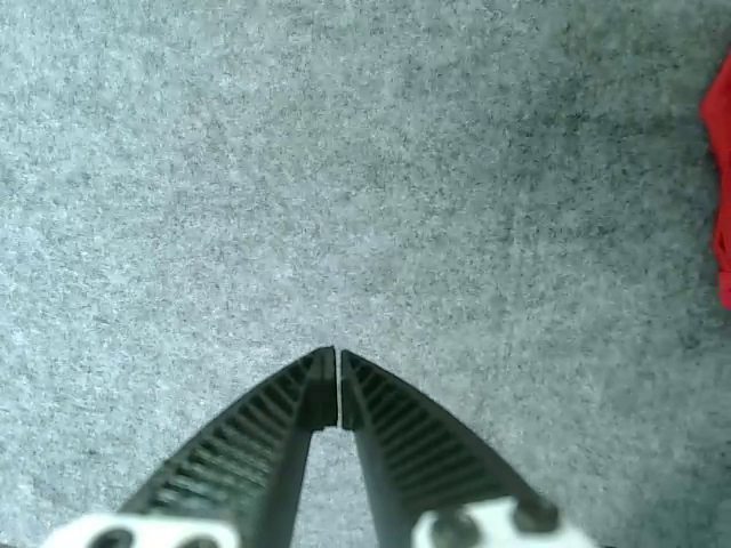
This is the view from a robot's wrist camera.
Q1. what's the real distance the point at column 594, row 233 to the point at column 572, row 18
(in cm)
A1. 9.5 centimetres

Q2. If you stretched a string from the point at column 634, row 236 straight to the point at column 82, row 140, how long would it be in cm?
A2. 28.3 centimetres

Q3. How far does the point at column 82, row 140 lie from the point of view of this shot in cm?
A3. 27.9 centimetres

Q4. Estimate depth: the point at column 424, row 277. (in cm)
A4. 25.5 centimetres

Q5. Which object, the point at column 241, row 375 or the point at column 634, row 236, has more distance to the camera?
A5. The point at column 241, row 375

Q6. Find the real distance, not the image one, between the point at column 424, row 277 and the point at column 599, row 376. (in cm)
A6. 9.4 centimetres

Q7. What's the distance to the point at column 599, row 376 from the camera position in cm?
A7. 24.6 centimetres

Q8. What's the camera depth reading for the point at column 594, row 233 in cm?
A8. 23.8 centimetres

